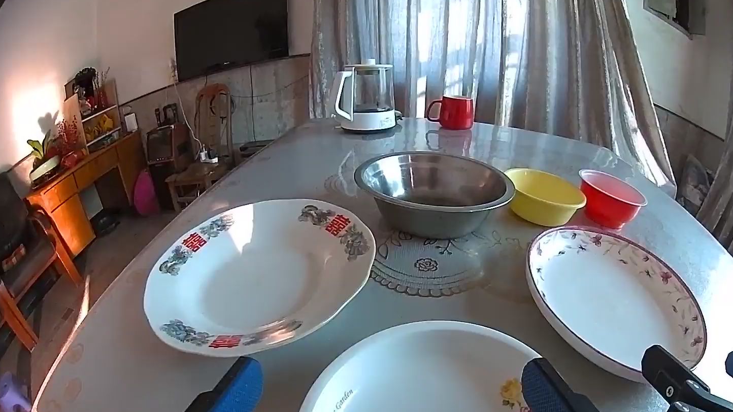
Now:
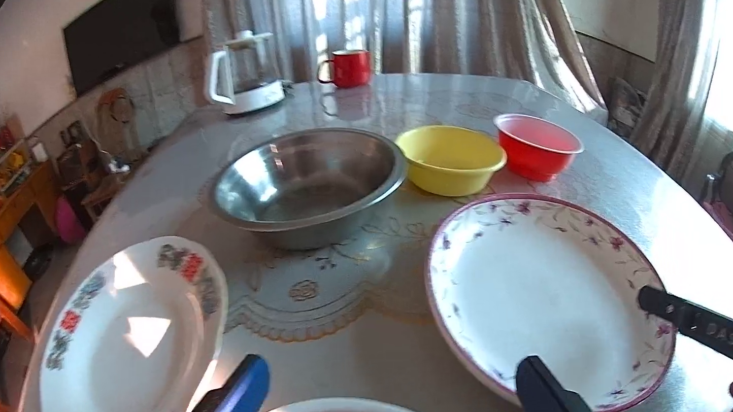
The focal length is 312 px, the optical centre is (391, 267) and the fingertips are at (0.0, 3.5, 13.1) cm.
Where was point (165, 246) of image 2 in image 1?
[309, 206]
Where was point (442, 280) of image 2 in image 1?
[536, 275]
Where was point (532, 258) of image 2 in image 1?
[600, 276]
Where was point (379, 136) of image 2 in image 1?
[492, 168]
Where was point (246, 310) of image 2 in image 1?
[375, 269]
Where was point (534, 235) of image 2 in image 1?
[602, 262]
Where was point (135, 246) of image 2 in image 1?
[273, 202]
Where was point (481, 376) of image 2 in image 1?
[572, 342]
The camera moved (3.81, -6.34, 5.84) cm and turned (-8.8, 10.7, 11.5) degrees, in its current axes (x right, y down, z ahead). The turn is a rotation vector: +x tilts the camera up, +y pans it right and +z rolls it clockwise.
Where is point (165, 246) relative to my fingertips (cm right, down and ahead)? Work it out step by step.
In image 1: (309, 206)
Lens distortion: significant, but it mostly cancels in the depth
With the camera's turn undone = (309, 206) rotated by (8.8, -10.7, -11.5) degrees = (221, 174)
Disparity in y = 174 - 246 = -72 px
Pixels from centre = 174 - 267 = -93 px
Depth = (focal length · move down - pixels from centre · move ahead) / disparity = (312 · (-6.34) - (-93) · 5.84) / (-72) = (-1978.08 - (-543.12)) / (-72) = -1434.96 / (-72) = 19.9 cm
Right of the camera ≈ -17.9 cm
Down from the camera ≈ -1.7 cm
Offset = (right, down, depth) - fingertips = (-17.9, -1.7, 19.9) - (0.0, 3.5, 13.1) = (-17.9, -5.2, 6.8) cm
Between the fingers? no
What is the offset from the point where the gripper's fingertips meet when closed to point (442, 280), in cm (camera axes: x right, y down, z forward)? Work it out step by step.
In image 1: (536, 275)
Lens distortion: small
With the camera's turn undone = (536, 275) rotated by (8.8, -10.7, -11.5) degrees = (466, 206)
Disparity in y = 206 - 280 = -74 px
Pixels from centre = 206 - 267 = -61 px
Depth = (focal length · move down - pixels from centre · move ahead) / disparity = (312 · (-6.34) - (-61) · 5.84) / (-74) = (-1978.08 - (-356.24)) / (-74) = -1621.84 / (-74) = 21.9 cm
Right of the camera = (x - centre x) · depth / focal length = (442 - 391) · 21.9 / 312 = 3.6 cm
Down from the camera = (y - centre y) · depth / focal length = (280 - 267) · 21.9 / 312 = 0.9 cm
Offset = (right, down, depth) - fingertips = (3.6, 0.9, 21.9) - (0.0, 3.5, 13.1) = (3.6, -2.6, 8.8) cm
Between the fingers? no
